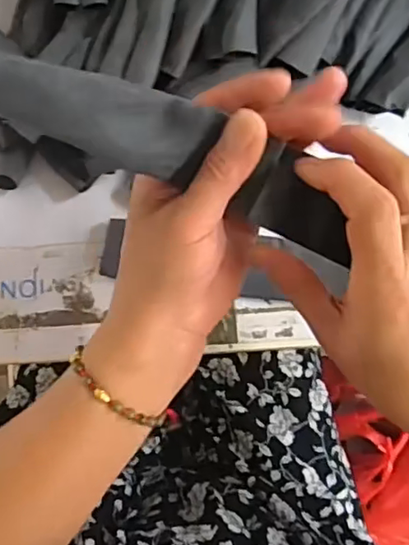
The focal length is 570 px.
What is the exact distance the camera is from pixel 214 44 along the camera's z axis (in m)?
0.37

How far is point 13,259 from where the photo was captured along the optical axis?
38.9 centimetres

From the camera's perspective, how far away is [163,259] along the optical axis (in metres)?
0.27

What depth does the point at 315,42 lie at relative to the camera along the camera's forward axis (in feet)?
1.25

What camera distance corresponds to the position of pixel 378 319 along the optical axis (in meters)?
0.26

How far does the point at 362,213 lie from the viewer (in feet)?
0.79

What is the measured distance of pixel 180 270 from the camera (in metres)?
0.27

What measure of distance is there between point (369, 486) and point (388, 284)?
2.292 ft

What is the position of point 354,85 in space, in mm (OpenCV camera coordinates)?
(108, -138, 421)

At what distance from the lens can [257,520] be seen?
0.45m

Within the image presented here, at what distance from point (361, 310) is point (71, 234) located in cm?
21.6

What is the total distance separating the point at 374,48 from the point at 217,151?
0.22 meters

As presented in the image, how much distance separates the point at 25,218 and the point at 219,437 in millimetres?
281

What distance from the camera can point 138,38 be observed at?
1.200 ft

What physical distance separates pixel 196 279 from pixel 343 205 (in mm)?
78

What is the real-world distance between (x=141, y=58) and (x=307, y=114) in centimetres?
15.7

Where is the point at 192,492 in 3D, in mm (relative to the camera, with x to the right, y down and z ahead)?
(-12, 172, 467)

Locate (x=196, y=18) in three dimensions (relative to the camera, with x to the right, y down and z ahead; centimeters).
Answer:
(-0.6, -16.7, 36.3)
